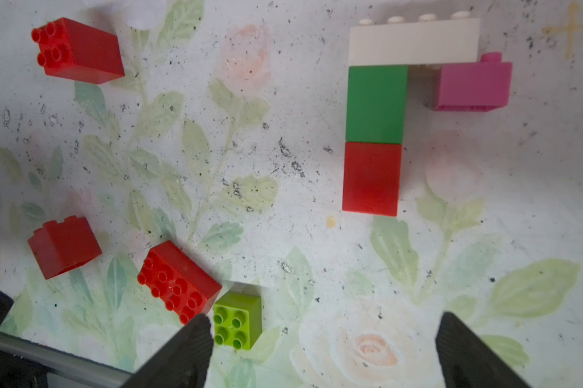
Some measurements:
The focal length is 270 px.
measured fingertip distance to the dark green brick at (376, 99) ... 0.105 m.
Vertical direction from the gripper axis to the pink brick at (474, 84) in wrist view ... Up.
the pink brick at (474, 84) offset from the jaw tips along pointing direction ... 0.074 m.
lateral correction for the pink brick at (474, 84) ... Right.
